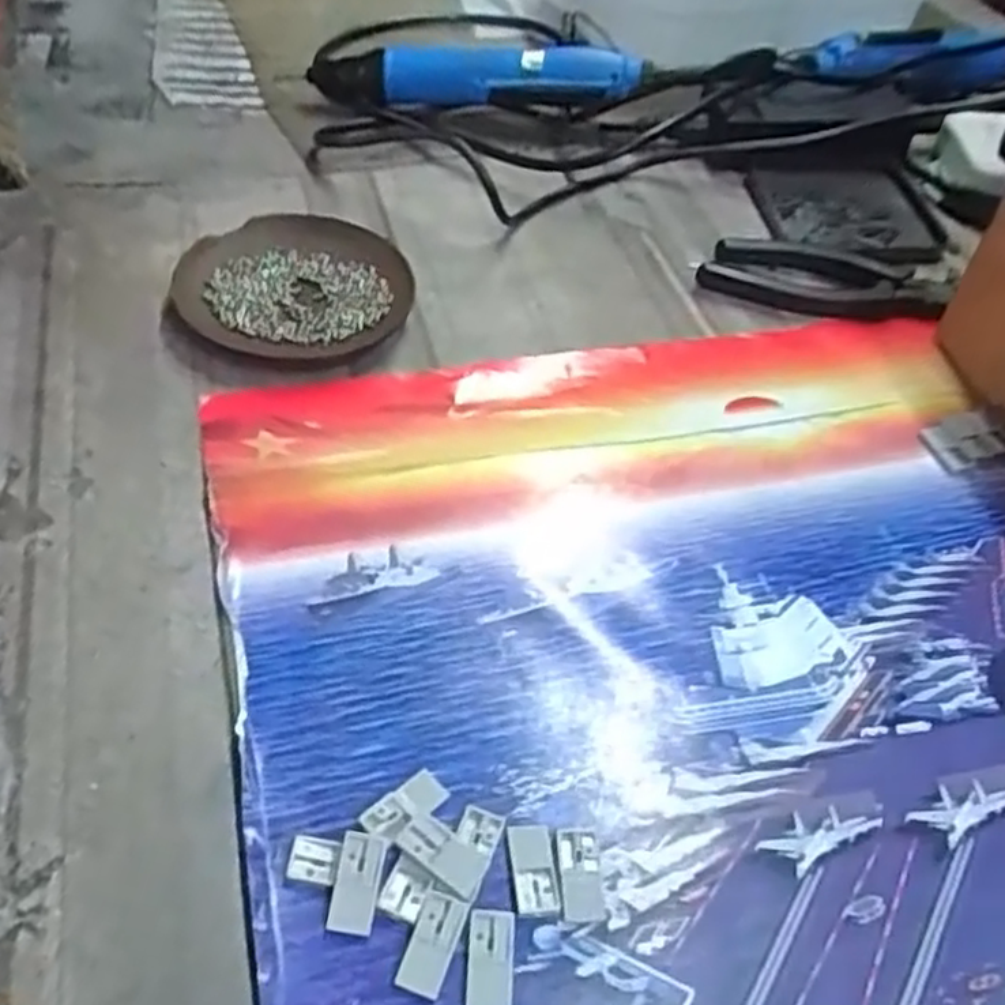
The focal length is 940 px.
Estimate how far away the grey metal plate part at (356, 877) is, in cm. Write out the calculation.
Endpoints: (367, 833), (346, 934)
Real size ≈ 3.1 cm
Size in the image = √((367 − 346)² + (934 − 833)²) = 103 px
Depth = focal length × real size / size in the image = 940 × 3.1 / 103 = 28.3 cm
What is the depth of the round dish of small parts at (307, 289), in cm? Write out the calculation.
Endpoints: (171, 276), (413, 304)
Real size ≈ 12.2 cm
Size in the image = √((413 − 171)² + (304 − 276)²) = 244 px
Depth = focal length × real size / size in the image = 940 × 12.2 / 244 = 47.0 cm
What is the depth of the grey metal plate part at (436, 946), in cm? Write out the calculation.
Endpoints: (450, 894), (414, 994)
Real size ≈ 3.1 cm
Size in the image = √((450 − 414)² + (994 − 894)²) = 106 px
Depth = focal length × real size / size in the image = 940 × 3.1 / 106 = 27.5 cm
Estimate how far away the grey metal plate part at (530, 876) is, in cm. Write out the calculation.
Endpoints: (527, 824), (540, 917)
Real size ≈ 2.9 cm
Size in the image = √((540 − 527)² + (917 − 824)²) = 94 px
Depth = focal length × real size / size in the image = 940 × 2.9 / 94 = 29.0 cm
